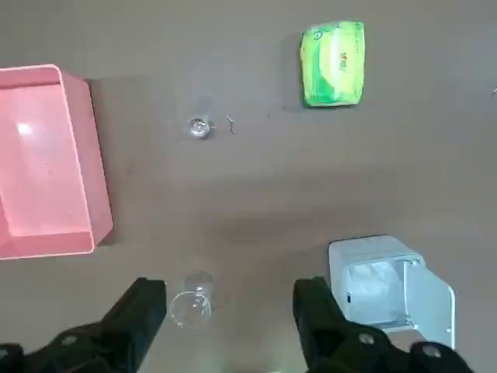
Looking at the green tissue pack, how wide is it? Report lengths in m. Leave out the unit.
0.110
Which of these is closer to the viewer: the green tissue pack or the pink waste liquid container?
green tissue pack
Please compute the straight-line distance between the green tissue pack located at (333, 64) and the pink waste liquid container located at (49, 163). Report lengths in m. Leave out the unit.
0.577
